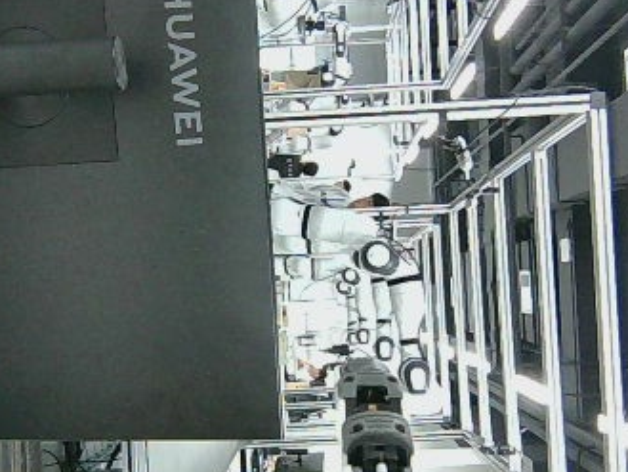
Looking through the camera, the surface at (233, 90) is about 24.2 inches away.
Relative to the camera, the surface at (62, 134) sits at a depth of 25.0 inches.
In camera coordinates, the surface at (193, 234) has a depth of 25.0 inches.
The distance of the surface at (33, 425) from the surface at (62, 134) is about 8.9 inches.
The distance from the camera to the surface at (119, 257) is 25.2 inches.
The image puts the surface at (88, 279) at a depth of 25.4 inches.
